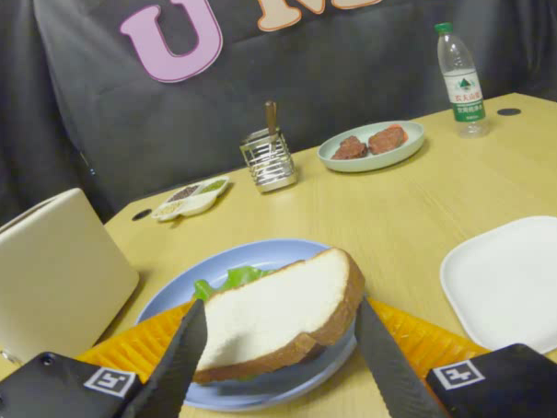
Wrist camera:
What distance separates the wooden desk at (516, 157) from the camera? Around 32.5 cm.
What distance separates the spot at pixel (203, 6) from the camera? Around 64.8 cm.
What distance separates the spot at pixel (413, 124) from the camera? Around 52.0 cm.
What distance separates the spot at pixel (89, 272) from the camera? Around 28.4 cm.
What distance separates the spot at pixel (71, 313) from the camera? Around 23.8 cm.
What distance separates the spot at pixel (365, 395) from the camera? Around 14.4 cm.
